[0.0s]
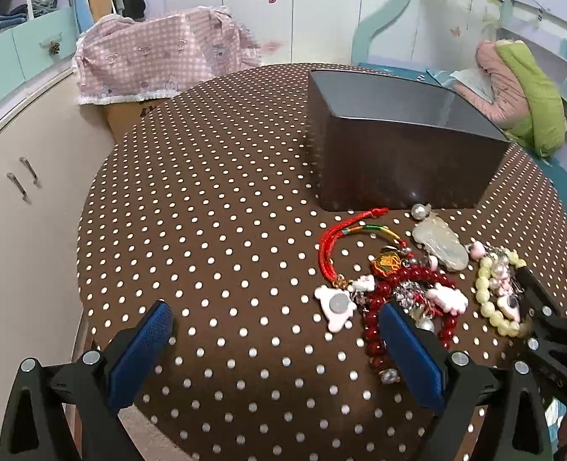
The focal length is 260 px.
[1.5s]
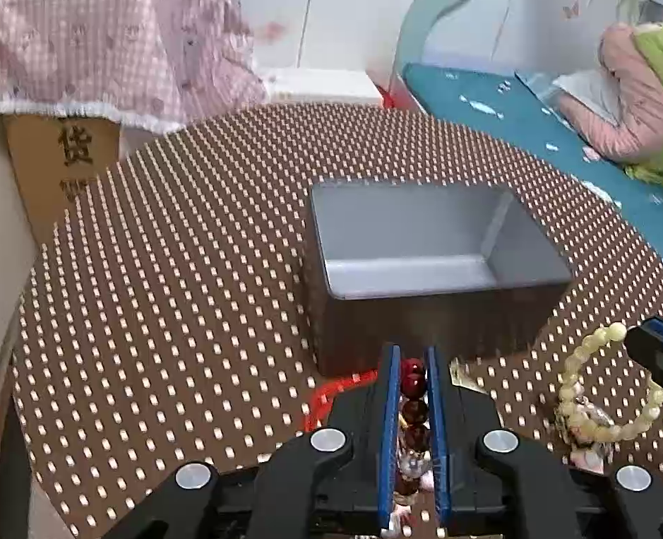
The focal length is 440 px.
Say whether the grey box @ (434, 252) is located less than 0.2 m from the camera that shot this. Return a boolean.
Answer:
False
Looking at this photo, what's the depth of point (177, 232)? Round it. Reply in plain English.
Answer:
Maybe 0.32 m.
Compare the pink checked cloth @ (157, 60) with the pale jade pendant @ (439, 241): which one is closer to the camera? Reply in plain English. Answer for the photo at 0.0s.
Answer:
The pale jade pendant is closer to the camera.
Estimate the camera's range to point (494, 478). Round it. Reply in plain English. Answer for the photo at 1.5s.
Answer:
I'd say 0.06 m.
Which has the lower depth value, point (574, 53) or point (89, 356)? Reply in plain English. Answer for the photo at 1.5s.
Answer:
It's point (89, 356).
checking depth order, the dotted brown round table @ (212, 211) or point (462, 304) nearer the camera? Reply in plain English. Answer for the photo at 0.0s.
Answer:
That would be point (462, 304).
